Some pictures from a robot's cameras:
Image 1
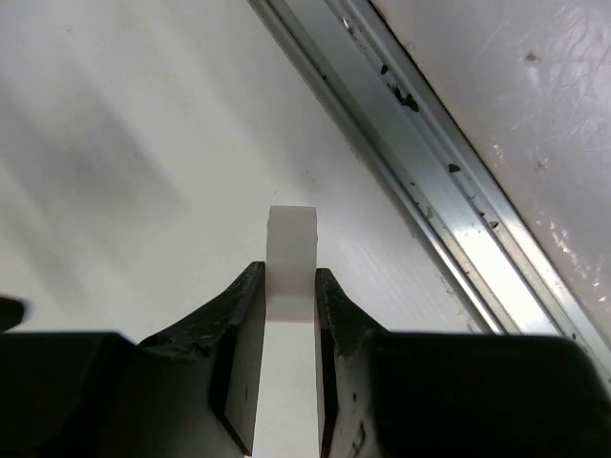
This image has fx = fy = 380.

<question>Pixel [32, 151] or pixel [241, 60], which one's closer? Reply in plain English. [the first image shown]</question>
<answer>That would be pixel [241, 60].</answer>
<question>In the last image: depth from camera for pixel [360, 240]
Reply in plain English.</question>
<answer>Around 24.7 cm.</answer>
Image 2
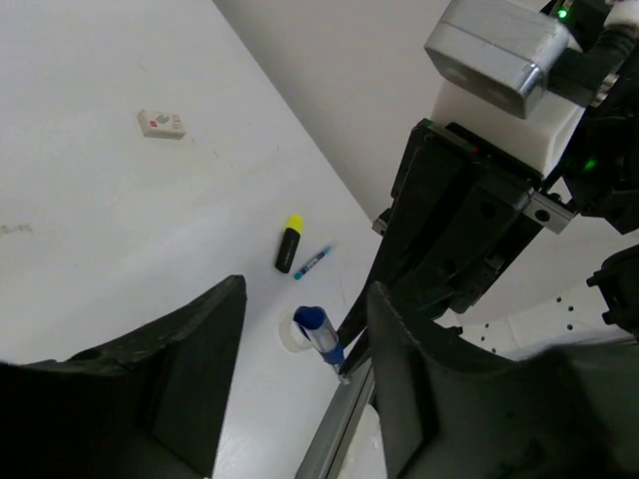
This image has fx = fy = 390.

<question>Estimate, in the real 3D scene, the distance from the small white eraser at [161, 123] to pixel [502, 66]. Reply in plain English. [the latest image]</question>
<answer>Around 47.2 cm, point to point.</answer>
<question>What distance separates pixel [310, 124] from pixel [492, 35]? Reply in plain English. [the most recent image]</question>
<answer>They're about 75.0 cm apart.</answer>
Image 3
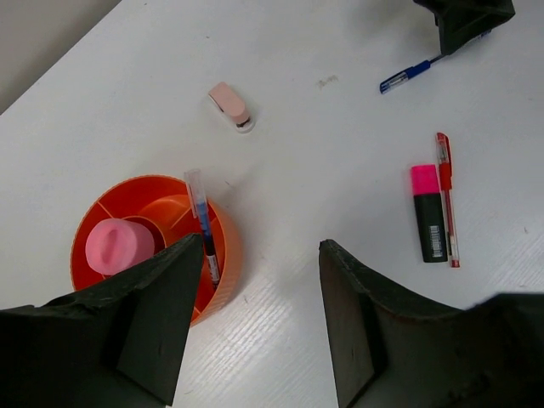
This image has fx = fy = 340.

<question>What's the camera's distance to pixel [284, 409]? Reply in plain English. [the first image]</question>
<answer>Approximately 30.8 cm.</answer>
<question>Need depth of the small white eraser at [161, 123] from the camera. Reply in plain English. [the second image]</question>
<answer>About 50.6 cm from the camera.</answer>
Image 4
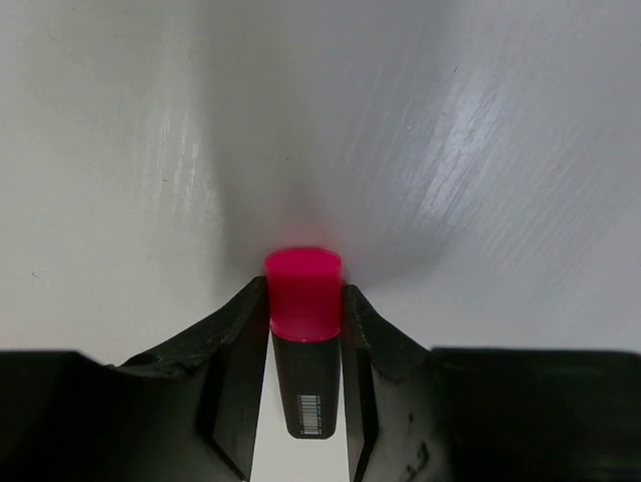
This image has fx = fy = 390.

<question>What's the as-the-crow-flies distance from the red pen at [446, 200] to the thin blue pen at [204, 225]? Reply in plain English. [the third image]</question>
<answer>roughly 25.9 cm</answer>
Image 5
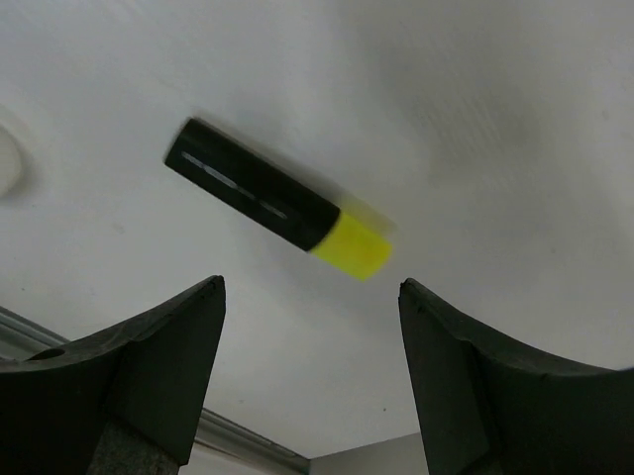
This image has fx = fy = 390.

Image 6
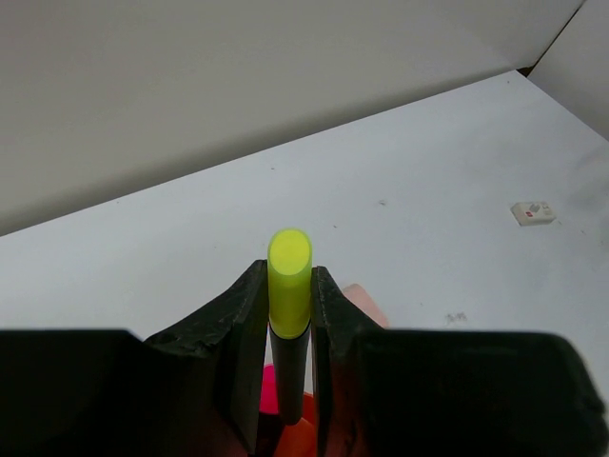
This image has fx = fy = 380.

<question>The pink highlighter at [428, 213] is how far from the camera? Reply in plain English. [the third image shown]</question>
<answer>I'd say 35.1 cm.</answer>
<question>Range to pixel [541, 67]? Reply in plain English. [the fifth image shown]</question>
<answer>Depth: 13.4 cm.</answer>
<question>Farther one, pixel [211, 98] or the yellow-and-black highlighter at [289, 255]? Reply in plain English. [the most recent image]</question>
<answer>Pixel [211, 98] is farther.</answer>
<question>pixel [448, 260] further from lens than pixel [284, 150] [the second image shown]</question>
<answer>No.</answer>
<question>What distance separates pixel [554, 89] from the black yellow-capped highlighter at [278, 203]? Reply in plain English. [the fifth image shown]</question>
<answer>Best guess: 11.1 cm.</answer>
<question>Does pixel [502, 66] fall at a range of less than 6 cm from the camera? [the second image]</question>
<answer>No.</answer>
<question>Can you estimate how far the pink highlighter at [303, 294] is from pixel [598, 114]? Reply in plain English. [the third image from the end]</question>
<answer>That's roughly 10.8 cm.</answer>
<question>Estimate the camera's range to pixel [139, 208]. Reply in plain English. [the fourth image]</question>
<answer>Roughly 13.2 cm.</answer>
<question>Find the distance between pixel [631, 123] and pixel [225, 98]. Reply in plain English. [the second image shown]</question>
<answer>I get 57.5 cm.</answer>
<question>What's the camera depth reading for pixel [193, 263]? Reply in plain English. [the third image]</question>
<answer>It's about 13.7 cm away.</answer>
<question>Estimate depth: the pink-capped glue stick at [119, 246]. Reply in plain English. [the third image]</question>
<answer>Its depth is about 23.9 cm.</answer>
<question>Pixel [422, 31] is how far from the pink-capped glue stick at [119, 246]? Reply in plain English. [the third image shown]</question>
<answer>They're about 41.8 cm apart.</answer>
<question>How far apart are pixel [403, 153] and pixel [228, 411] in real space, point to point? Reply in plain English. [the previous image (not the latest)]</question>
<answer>Just about 27.2 cm.</answer>
